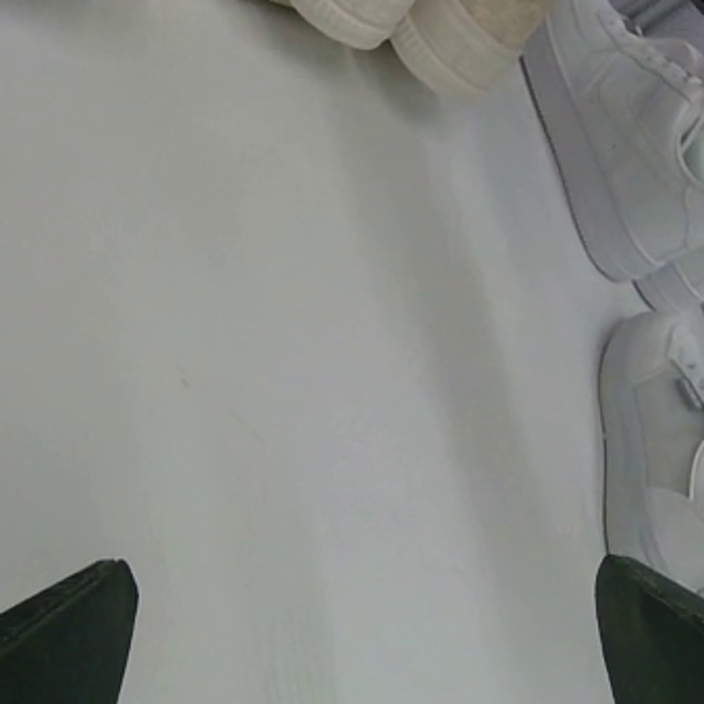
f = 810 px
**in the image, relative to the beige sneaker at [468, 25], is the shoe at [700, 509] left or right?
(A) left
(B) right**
B

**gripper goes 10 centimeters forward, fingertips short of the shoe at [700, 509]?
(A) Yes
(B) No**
A

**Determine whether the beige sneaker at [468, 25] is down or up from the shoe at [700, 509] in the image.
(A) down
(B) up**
B

